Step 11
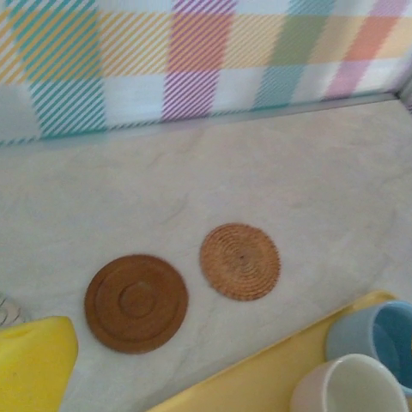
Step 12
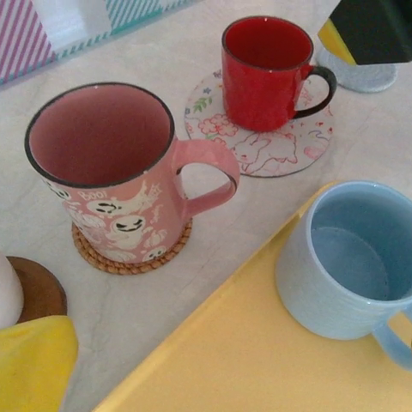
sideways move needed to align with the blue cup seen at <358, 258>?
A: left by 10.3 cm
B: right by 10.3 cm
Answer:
B
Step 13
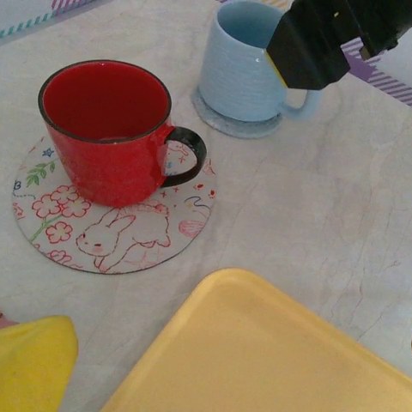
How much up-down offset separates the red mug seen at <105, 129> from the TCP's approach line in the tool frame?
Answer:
Up by 0.2 cm.
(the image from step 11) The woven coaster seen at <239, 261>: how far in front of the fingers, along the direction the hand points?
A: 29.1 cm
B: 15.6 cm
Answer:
A
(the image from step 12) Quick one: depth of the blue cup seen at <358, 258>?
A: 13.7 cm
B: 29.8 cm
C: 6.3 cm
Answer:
B
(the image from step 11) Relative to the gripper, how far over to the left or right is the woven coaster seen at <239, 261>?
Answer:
Left by 0.2 cm.
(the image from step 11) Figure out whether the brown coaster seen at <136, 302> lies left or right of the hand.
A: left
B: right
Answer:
A
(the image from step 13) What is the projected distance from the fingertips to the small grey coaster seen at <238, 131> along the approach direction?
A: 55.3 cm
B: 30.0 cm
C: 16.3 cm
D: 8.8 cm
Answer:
B
